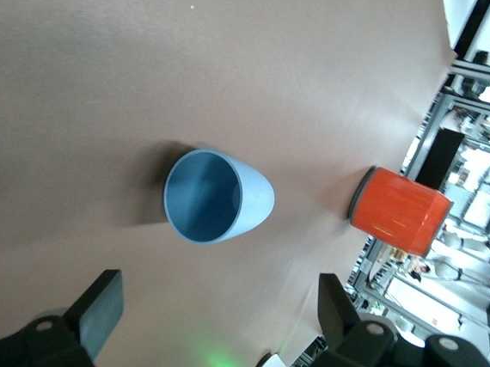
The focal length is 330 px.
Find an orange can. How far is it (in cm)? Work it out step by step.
Location: (392, 208)
Opposite edges: (384, 242), (411, 181)
Apparent size = √((411 − 384)² + (242 − 181)²) = 67 px
Actual size ≈ 16.9 cm
Distance from the camera = focal length × actual size / apparent size = 330 × 16.9 / 67 = 83.2 cm
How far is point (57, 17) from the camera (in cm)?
17.3
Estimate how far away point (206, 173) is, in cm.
31.8
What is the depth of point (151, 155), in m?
0.263
